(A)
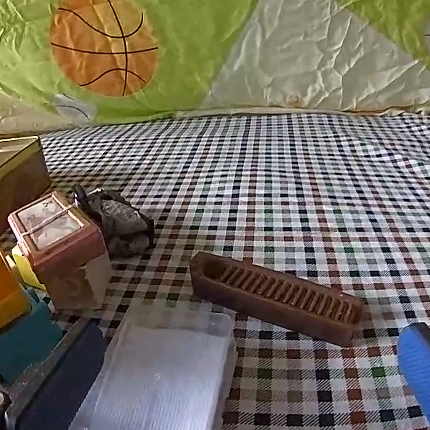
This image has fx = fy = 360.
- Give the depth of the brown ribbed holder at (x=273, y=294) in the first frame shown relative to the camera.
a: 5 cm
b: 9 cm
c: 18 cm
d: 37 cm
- c
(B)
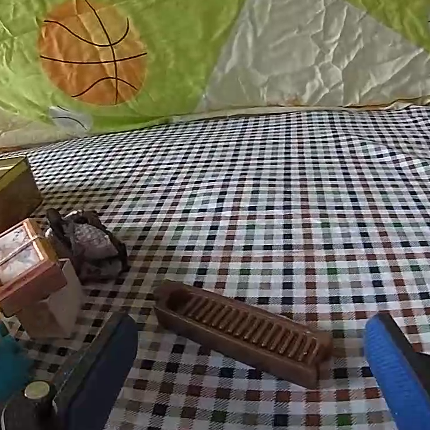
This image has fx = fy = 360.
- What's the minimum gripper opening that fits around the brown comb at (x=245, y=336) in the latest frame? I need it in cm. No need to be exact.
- 3 cm
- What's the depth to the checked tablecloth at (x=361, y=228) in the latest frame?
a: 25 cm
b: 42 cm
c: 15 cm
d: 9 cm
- a
